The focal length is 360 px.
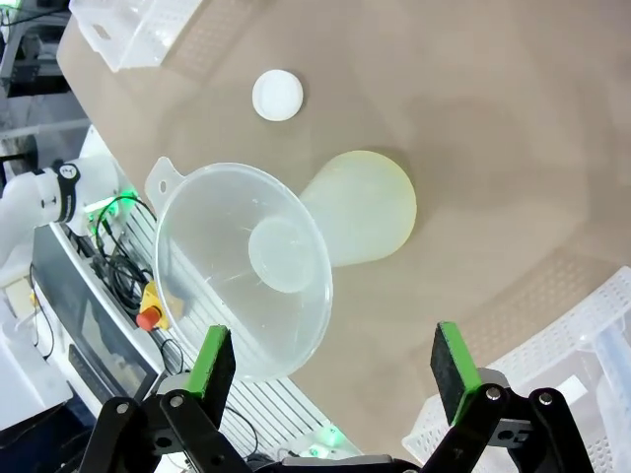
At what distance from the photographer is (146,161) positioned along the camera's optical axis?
1.475ft

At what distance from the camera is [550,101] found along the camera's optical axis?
0.248m

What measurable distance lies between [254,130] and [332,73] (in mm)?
106

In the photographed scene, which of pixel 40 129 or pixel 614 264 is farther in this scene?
pixel 40 129

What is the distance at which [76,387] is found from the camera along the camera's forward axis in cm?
104.7

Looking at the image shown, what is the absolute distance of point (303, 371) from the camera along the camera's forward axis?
1.425 ft

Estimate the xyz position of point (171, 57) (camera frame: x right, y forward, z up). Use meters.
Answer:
(-0.189, 0.390, 0.236)

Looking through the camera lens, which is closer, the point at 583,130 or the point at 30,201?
the point at 583,130

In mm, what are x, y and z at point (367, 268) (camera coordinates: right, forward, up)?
(50, 360, -28)

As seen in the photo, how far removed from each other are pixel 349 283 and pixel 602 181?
276mm

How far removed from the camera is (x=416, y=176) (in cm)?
31.7

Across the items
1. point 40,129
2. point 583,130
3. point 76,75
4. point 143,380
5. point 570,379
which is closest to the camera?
point 583,130

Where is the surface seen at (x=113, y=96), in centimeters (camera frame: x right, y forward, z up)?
(-31.1, 44.9, 22.1)

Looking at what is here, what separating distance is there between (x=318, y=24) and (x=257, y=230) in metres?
0.241

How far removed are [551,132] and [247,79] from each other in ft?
1.015

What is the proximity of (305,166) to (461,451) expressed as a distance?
1.045ft

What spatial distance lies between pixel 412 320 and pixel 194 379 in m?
0.290

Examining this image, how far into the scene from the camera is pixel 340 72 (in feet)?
1.039

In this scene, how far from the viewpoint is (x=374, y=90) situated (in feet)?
1.015

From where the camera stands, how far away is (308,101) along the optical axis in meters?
0.337

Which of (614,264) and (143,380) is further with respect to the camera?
(143,380)

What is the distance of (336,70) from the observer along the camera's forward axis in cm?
31.7

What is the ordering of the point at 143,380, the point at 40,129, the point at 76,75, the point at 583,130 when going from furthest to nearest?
the point at 40,129 > the point at 143,380 > the point at 76,75 > the point at 583,130
